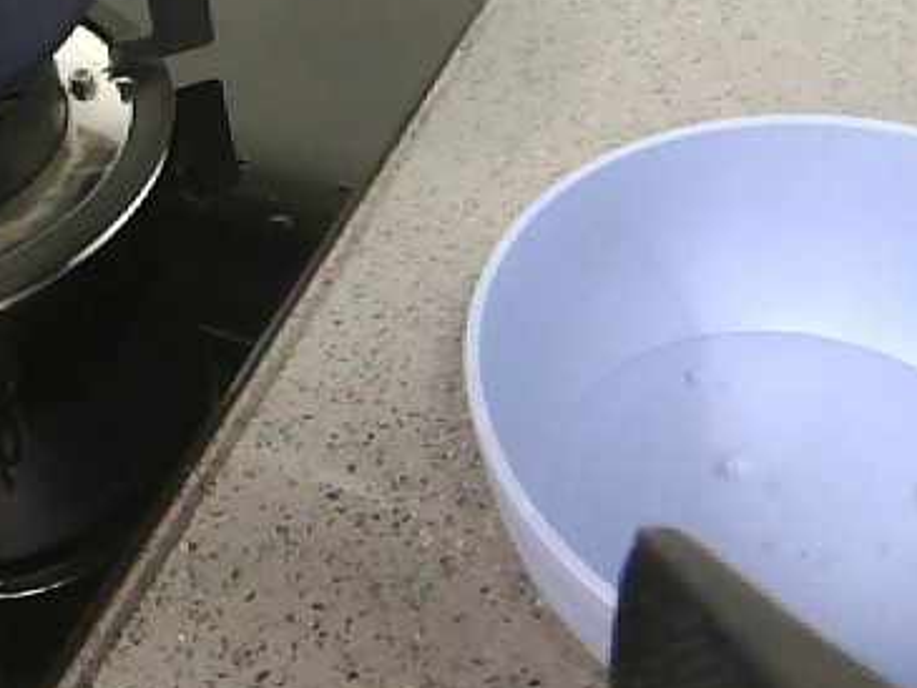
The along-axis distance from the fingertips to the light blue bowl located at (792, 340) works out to nineteen centimetres.
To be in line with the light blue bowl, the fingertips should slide thirteen centimetres to the right.
